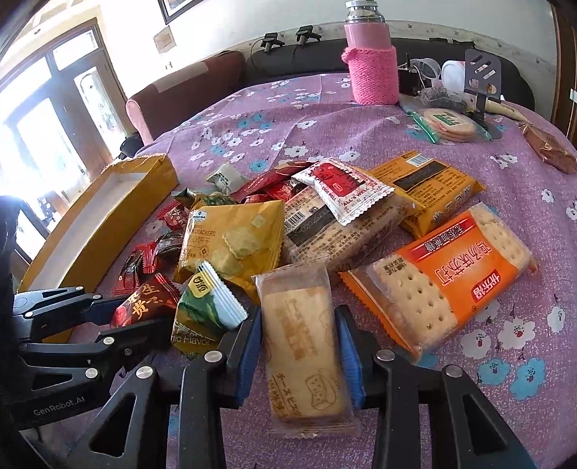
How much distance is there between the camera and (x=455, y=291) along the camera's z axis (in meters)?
0.097

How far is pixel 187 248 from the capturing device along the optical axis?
15.1cm

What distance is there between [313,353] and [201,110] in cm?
169.4

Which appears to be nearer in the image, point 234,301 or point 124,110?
point 234,301

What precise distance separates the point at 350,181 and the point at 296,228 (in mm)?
46

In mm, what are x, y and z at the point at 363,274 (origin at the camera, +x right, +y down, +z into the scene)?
(40, 21, 122)

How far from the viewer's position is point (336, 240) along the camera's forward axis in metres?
0.134

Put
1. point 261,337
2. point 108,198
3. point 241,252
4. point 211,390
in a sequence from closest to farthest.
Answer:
1. point 211,390
2. point 261,337
3. point 241,252
4. point 108,198

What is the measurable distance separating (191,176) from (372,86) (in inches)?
11.64

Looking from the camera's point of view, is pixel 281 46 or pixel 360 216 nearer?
pixel 360 216

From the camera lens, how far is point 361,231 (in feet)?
0.426

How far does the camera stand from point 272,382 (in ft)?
0.312

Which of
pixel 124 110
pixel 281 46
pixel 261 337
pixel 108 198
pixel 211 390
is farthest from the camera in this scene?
pixel 124 110

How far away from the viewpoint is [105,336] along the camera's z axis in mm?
93

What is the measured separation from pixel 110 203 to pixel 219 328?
367 millimetres

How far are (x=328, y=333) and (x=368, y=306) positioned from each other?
0.028m

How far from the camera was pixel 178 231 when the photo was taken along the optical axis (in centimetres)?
19.6

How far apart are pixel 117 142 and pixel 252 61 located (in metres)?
2.406

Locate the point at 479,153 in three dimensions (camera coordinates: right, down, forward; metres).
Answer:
(0.211, -0.096, 0.189)

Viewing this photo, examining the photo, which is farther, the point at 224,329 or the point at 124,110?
the point at 124,110

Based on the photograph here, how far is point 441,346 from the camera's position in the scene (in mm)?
97

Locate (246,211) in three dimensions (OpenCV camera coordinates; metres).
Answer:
(-0.027, -0.015, 0.147)

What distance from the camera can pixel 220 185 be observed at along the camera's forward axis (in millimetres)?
228
